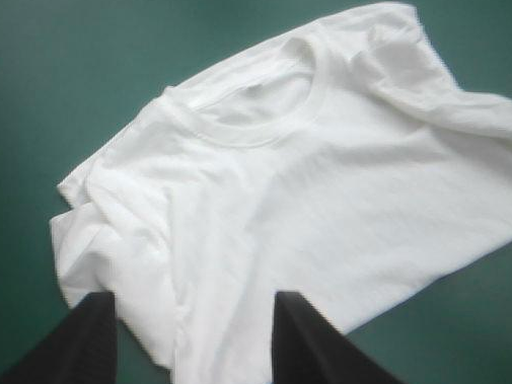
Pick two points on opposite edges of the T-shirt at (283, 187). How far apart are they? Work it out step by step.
Actual size ≈ 29.1 cm
Edge pixels: (206, 70), (369, 318)
Size in pixels = sqrt((369 - 206)^2 + (318 - 70)^2) = 297 px
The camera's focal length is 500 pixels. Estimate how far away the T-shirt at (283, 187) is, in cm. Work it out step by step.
Depth = focal length * actual size / size in pixels = 500 * 29.1 / 297 = 49.0 cm
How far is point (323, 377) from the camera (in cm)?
8.1
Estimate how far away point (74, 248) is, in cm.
43.6
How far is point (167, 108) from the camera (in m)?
0.489
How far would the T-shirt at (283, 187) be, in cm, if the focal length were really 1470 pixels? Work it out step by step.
Depth = focal length * actual size / size in pixels = 1470 * 29.1 / 297 = 144.0 cm
